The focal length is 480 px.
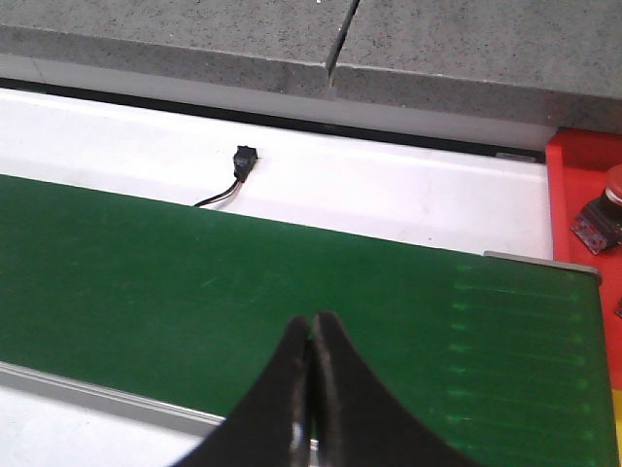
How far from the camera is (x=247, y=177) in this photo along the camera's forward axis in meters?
0.49

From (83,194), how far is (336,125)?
0.879 ft

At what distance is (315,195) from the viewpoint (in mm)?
475

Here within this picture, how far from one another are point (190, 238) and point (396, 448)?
12.53 inches

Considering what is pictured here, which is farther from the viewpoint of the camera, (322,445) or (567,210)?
(567,210)

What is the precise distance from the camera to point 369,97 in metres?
0.47

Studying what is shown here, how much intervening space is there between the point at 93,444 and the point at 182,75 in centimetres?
35.0

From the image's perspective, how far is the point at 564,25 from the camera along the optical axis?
0.47 metres

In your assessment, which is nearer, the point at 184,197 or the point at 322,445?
the point at 322,445

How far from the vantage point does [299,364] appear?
8.8cm

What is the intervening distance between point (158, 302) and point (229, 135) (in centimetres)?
25.0

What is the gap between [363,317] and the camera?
1.046ft

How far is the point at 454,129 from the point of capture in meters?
0.49

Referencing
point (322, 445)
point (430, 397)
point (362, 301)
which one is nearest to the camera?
point (322, 445)

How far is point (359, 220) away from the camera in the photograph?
453 mm

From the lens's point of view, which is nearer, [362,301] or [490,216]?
[362,301]

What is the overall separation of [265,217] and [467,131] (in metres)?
0.22

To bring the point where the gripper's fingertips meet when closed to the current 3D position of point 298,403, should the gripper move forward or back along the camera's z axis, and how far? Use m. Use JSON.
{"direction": "back", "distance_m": 0.040}

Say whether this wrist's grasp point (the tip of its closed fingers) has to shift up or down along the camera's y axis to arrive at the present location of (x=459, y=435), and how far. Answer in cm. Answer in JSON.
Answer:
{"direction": "down", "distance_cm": 8.9}

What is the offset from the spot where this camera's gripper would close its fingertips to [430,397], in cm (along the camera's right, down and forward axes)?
(7.0, 7.2, 17.1)

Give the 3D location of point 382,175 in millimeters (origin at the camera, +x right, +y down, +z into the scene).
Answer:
(76, -47, 487)

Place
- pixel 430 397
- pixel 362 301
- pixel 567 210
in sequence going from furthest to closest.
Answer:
pixel 567 210
pixel 362 301
pixel 430 397

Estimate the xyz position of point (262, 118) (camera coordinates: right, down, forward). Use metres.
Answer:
(-0.052, -0.118, 0.545)

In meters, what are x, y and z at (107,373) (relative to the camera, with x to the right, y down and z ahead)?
(-0.127, 0.095, 0.305)

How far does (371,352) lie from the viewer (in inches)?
11.99

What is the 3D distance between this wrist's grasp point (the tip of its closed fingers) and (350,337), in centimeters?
20.1

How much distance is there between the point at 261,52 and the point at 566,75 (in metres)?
0.28
